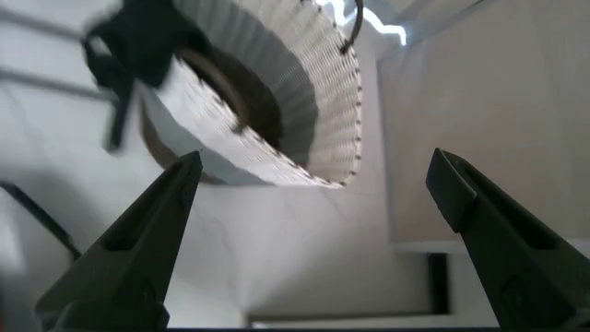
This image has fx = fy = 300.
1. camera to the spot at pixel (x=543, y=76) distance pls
approx. 82.8 cm
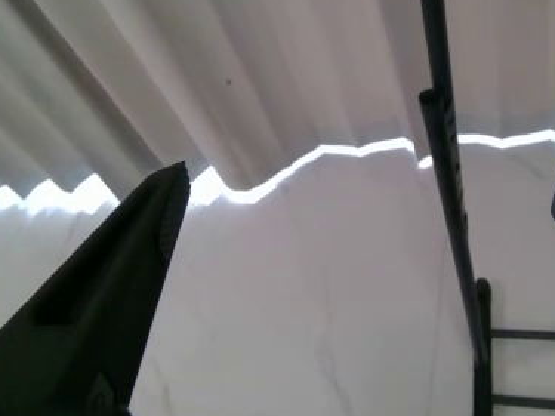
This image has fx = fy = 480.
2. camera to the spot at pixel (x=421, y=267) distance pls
approx. 113.1 cm
